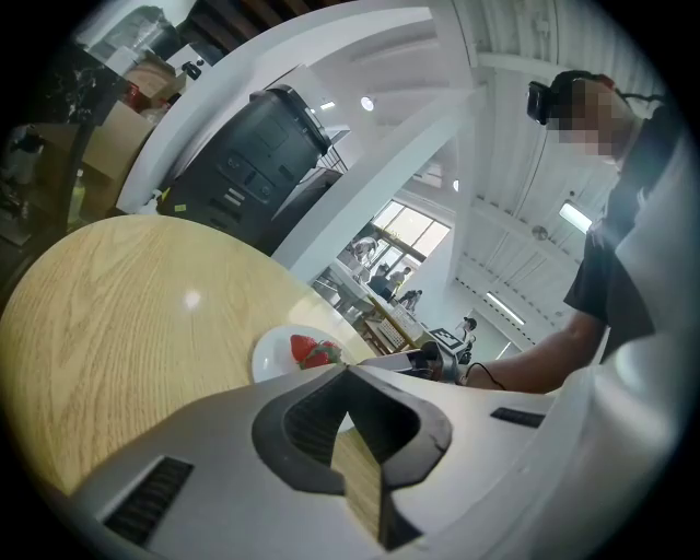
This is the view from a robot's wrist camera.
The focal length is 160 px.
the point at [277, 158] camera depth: 27.2 in
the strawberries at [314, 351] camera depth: 7.6 in
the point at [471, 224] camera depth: 92.9 in
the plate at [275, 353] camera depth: 6.8 in
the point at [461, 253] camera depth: 122.0 in
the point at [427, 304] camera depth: 178.6 in
